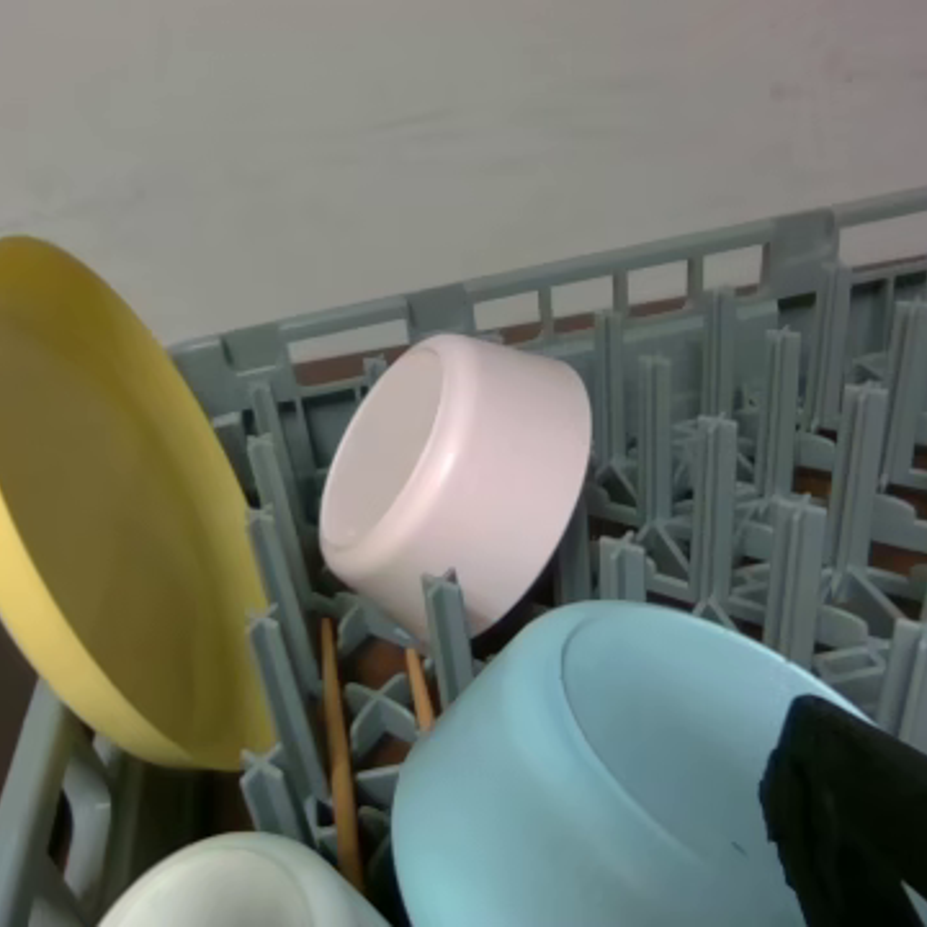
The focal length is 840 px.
**Question:** What left-right shift would put the TCP in line with the thin wooden chopstick at (333, 706)? Answer in millimetres. A rough figure will do.
**Answer:** 7 millimetres to the left.

**Question:** Is the thin wooden chopstick at (333, 706) beyond where the jaws end up after a 100 millimetres advance along their pointing direction?
**Answer:** Yes.

**Question:** how much do we shift the wrist sideways to center the fingers on the yellow plate at (81, 459)
Answer in millimetres. A rough figure will do.
**Answer:** 89 millimetres to the left.

